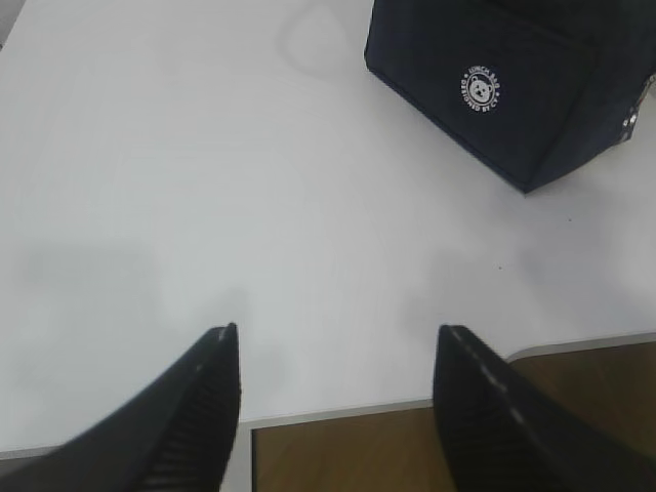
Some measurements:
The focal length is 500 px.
1. please estimate depth for the lunch bag @ (513, 82)
I need it in cm. Roughly is fine. Write numbers in words.
Thirty-three centimetres
2. How much distance separates the camera from the point at (481, 426)? I need it in cm. Roughly is fine. Write numbers in words.
Nine centimetres
3. For this image, determine the depth of the point at (31, 195). I need it in cm. Roughly is fine. Write numbers in words.
Forty centimetres
4. Tell me the distance from the viewpoint to the point at (451, 132). I need it in cm. Roughly is fine. Write numbers in words.
Forty-one centimetres
5. Please report the distance between the lens and the point at (334, 258). I need it in cm. Roughly is fine. Write numbers in words.
Thirty-five centimetres
